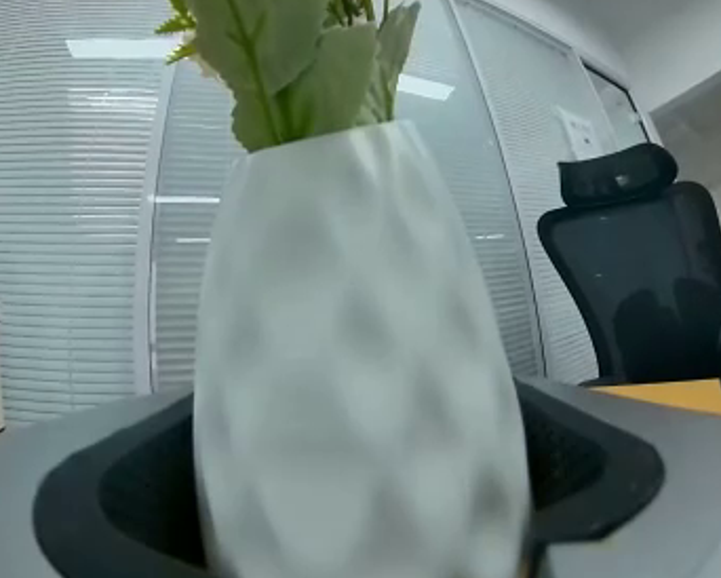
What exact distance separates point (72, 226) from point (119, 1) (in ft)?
2.404

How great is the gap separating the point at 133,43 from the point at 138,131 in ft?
1.009

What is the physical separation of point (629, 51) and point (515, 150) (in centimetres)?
250.5

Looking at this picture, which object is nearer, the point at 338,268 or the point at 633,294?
the point at 338,268

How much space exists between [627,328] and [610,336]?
4.2 centimetres

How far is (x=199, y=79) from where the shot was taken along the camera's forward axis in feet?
2.132

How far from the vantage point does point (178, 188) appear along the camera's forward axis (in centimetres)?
62.2

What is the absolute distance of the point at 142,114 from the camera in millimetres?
594

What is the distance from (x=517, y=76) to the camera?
113.4 cm

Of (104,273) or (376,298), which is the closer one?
(376,298)

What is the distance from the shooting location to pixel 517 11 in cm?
127.4

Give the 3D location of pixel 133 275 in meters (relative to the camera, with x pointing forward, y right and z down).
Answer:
(0.576, -0.465, -0.011)

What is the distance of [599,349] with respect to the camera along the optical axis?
63.1 cm

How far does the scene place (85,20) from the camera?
523 millimetres

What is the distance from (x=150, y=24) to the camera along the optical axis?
600 mm

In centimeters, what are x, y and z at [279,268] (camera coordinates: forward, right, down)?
(6.4, -1.7, -0.4)

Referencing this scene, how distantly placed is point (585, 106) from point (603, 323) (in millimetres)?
1444

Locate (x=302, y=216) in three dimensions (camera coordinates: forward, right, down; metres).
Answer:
(0.064, -0.012, -0.015)

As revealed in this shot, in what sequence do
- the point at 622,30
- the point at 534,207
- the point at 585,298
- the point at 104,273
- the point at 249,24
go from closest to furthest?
1. the point at 249,24
2. the point at 104,273
3. the point at 585,298
4. the point at 534,207
5. the point at 622,30

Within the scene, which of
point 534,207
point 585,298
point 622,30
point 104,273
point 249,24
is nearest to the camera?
point 249,24

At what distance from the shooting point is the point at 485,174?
95.6cm

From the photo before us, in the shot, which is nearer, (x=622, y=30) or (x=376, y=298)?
(x=376, y=298)

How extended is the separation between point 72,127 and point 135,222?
12.21 inches
